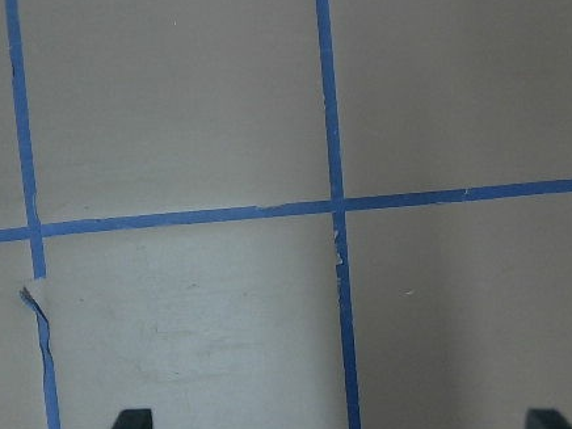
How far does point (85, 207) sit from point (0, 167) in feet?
0.243

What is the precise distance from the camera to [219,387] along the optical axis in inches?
19.31

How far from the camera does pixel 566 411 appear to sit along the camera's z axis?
1.606 feet

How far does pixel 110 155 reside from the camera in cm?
47.6

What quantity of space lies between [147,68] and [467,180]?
265 mm

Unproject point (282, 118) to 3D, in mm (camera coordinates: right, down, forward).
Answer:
(-3, -75, 473)

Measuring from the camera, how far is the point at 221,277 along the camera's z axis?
1.587ft

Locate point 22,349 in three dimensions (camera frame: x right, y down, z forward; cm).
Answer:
(-21.1, 10.8, 48.9)

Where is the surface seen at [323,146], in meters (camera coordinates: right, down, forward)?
(0.029, -0.054, 0.475)

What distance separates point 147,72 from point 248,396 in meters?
0.269

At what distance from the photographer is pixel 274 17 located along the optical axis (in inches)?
18.39

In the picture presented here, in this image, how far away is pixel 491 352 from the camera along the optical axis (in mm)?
486

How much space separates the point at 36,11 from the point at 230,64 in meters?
0.156

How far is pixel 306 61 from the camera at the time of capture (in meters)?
0.470

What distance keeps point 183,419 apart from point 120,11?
32.7cm

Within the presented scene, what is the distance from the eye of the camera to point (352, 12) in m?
0.467

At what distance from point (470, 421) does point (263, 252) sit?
0.216m

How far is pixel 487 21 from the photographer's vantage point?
1.531 feet
